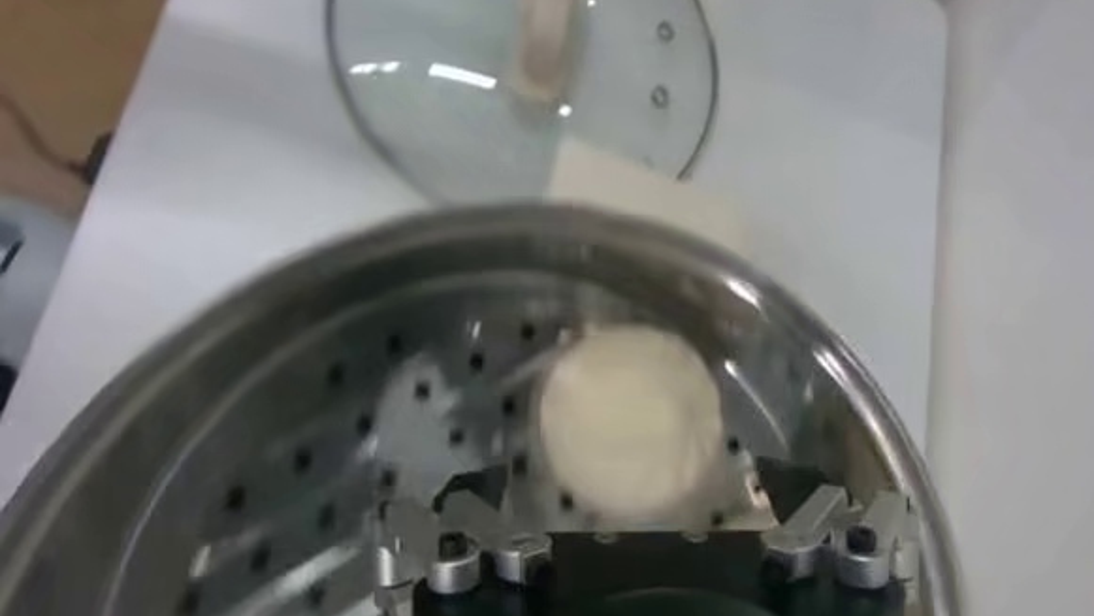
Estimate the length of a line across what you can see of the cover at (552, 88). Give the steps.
Physical span ~ 27.5 cm
Opposite edges: (341, 88), (714, 88)
Span in pixels = 714 - 341 = 373 px
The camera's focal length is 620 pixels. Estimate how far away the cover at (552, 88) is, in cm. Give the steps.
Depth = focal length * physical span / span in pixels = 620 * 27.5 / 373 = 45.7 cm
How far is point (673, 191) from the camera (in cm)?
45.8
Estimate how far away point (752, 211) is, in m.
0.478
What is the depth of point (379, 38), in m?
0.423
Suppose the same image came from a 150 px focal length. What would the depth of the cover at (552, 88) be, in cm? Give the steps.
Depth = focal length * physical span / span in pixels = 150 * 27.5 / 373 = 11.1 cm
